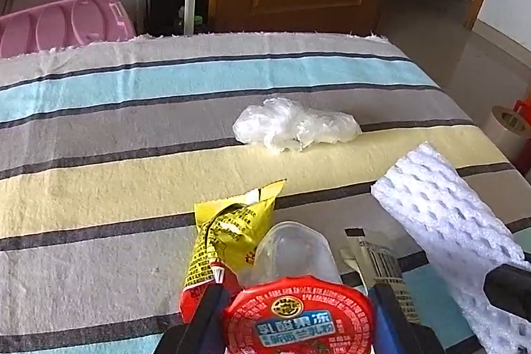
Prompt: For a two-finger grasp, how wide is the plastic bag at (282, 123)? Answer in mm.
Response: 26 millimetres

Prompt: How far is the plastic bag at (282, 123) from where the picture was taken? Answer in mm.
Response: 210 millimetres

